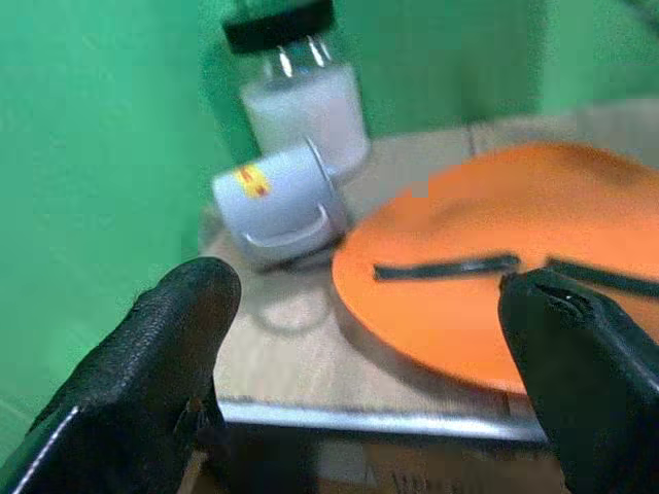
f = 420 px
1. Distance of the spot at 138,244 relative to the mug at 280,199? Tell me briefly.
They're about 11.2 cm apart.
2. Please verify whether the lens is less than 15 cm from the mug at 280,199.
No.
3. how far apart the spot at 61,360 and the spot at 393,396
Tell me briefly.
Approximately 20.4 cm.
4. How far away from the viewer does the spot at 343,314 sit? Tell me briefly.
The depth is 29.4 cm.
